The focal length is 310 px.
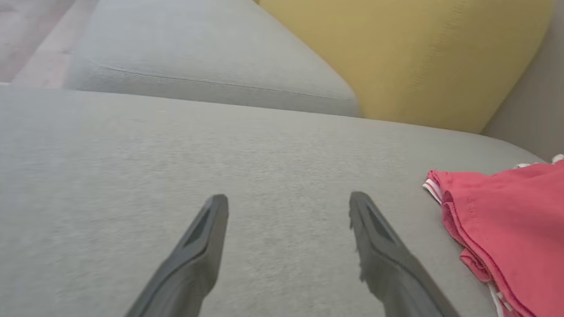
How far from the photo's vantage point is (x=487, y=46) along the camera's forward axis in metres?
0.600

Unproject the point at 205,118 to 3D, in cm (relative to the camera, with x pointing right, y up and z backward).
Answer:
(-8.2, 4.3, -33.2)

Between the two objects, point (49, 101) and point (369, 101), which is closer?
point (49, 101)

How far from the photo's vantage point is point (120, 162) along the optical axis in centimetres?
23.0

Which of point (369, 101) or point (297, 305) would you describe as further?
point (369, 101)

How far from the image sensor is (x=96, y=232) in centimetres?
17.5

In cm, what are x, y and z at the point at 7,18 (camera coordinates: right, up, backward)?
(-125.0, 63.9, -139.0)

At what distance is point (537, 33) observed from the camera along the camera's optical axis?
62.3cm

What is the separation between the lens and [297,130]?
359 mm

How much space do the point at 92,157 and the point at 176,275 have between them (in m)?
0.196

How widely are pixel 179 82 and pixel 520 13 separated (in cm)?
64.7

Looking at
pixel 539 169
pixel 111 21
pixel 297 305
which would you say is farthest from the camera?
pixel 111 21

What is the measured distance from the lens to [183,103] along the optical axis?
0.361 metres

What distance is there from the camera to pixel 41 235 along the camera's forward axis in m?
0.165

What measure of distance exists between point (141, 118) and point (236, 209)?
0.488 feet

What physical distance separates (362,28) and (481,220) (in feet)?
2.043

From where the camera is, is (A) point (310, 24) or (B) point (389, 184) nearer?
(B) point (389, 184)

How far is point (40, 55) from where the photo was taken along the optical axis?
1175 mm

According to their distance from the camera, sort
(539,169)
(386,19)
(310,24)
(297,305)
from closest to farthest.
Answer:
(297,305) → (539,169) → (386,19) → (310,24)

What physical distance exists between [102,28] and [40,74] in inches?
27.11

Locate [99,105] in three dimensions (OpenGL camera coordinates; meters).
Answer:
(-0.177, 0.051, -0.300)

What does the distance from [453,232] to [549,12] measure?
652 mm

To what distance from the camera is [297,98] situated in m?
0.599
